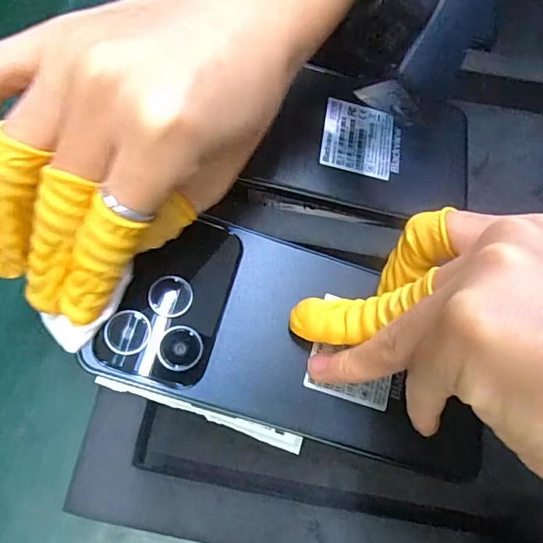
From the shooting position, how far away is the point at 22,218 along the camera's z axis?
151mm

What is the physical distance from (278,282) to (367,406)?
62 mm

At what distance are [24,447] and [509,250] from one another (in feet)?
0.66

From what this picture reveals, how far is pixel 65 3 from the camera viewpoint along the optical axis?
29.4cm

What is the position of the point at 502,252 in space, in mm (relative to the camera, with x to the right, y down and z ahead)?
(59, -5, 120)

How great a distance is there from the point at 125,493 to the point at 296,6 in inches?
7.26

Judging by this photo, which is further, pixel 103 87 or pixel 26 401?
pixel 26 401

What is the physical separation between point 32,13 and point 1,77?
0.618 feet

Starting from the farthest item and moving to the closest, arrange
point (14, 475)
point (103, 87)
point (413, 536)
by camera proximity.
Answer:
point (14, 475) > point (413, 536) > point (103, 87)

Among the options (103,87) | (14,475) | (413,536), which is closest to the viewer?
(103,87)

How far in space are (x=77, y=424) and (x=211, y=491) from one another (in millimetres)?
72

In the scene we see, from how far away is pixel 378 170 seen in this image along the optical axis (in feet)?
0.74

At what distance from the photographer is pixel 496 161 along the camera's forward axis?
0.818 ft

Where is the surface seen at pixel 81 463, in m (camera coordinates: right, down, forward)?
(-0.069, 0.070, 0.170)

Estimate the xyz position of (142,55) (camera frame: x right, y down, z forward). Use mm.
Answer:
(-37, -62, 134)

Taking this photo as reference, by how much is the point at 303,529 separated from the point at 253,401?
0.05m

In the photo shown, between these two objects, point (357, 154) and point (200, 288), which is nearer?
point (200, 288)

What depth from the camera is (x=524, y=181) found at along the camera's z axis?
24.6cm

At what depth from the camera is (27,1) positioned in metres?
0.28

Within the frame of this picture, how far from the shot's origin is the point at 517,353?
0.11 metres

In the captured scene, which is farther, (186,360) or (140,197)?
(186,360)

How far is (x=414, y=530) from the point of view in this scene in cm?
16.6

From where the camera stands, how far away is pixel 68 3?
11.61 inches
